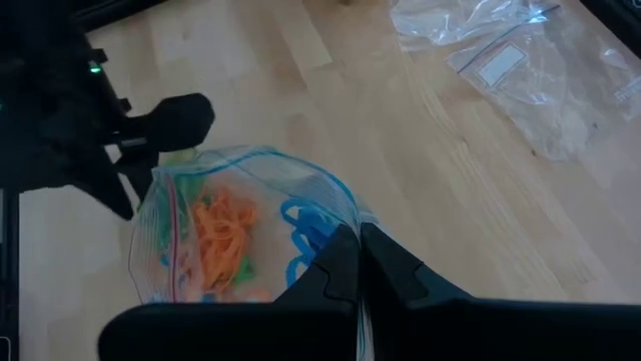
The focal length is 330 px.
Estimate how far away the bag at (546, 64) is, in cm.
35.3
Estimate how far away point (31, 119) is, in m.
0.188
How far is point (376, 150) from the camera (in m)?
0.349
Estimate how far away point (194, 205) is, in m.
0.337
